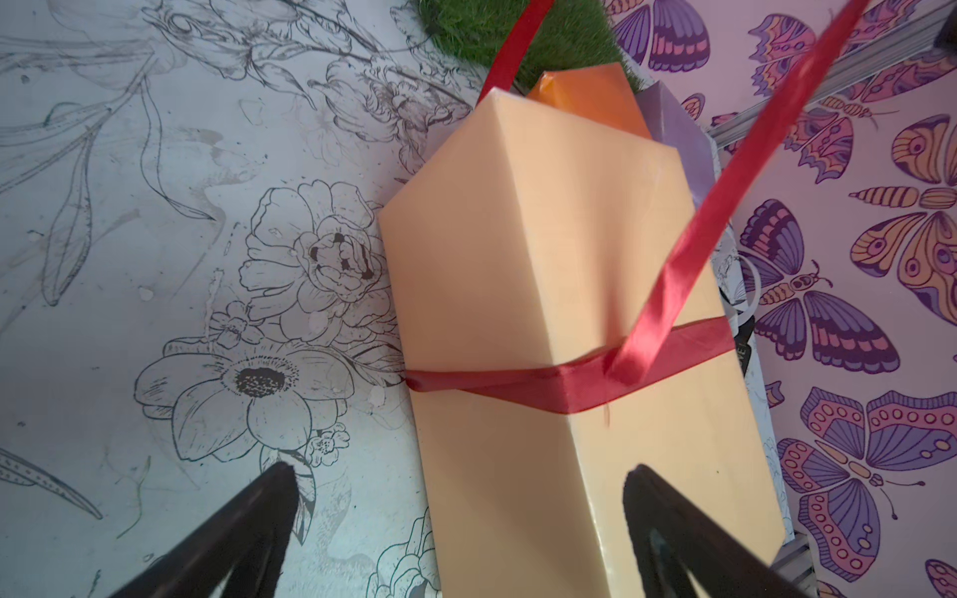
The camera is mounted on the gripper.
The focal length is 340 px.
Question: For the red ribbon at <573, 387>, give the up-or-down offset from the gripper's boresight in the wrist image. Report lengths in m.
Answer: up by 0.003

Question: How far ahead, along the approach direction, is the red ribbon at <573, 387> from the gripper fingers? Report lengths in m. Leave out the unit.
Answer: 0.033

Question: How far sideways must you move the gripper to be aligned with the red ribbon at <573, 387>? Report lengths in m.
Answer: right by 0.041

